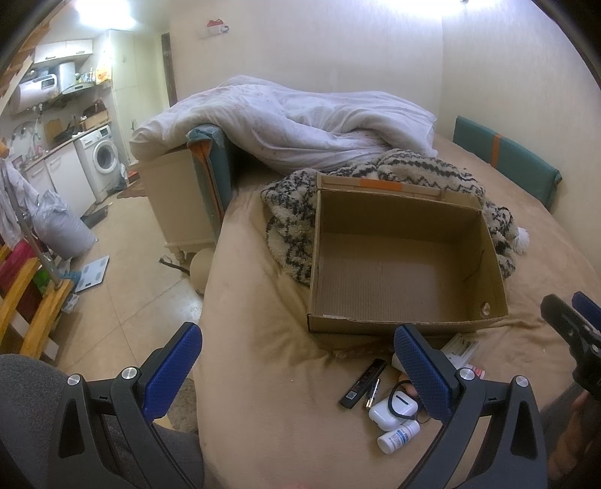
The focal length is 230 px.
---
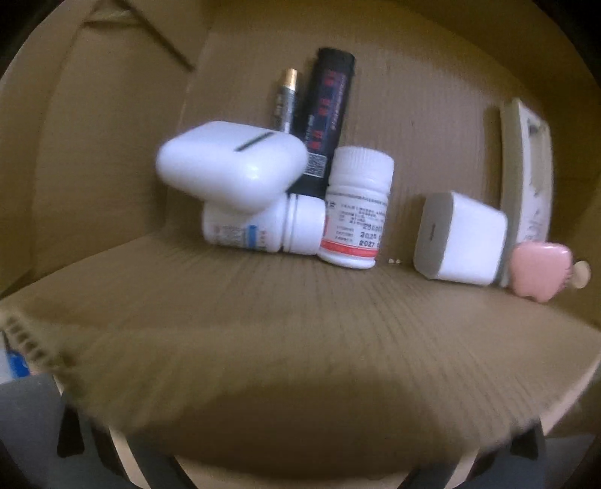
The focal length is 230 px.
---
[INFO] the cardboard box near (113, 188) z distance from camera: 63 millimeters
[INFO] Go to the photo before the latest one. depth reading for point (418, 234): 378 millimeters
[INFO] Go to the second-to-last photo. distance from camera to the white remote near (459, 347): 256 millimeters
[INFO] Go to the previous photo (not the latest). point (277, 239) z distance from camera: 428 millimeters
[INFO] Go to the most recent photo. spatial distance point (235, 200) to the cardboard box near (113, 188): 51 millimeters
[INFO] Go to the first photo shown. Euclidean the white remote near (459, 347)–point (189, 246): 1056 millimeters
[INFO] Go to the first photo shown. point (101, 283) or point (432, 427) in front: point (432, 427)
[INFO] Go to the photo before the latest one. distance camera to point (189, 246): 994 millimeters
